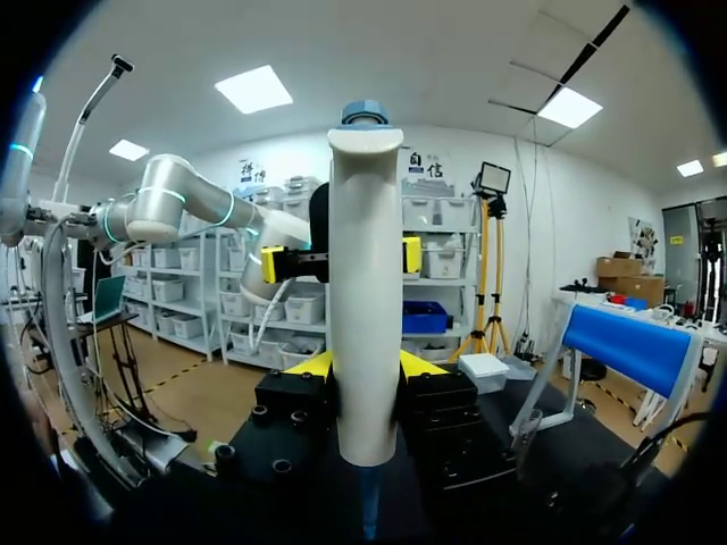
[INFO] point (529, 271) range from camera: 2.24 metres
[INFO] point (559, 377) range from camera: 1.57 metres
[INFO] point (508, 342) range from camera: 2.25 metres
[INFO] point (360, 68) range from camera: 1.47 metres
[INFO] point (511, 89) range from camera: 1.41 metres
[INFO] point (491, 142) range from camera: 2.27 metres
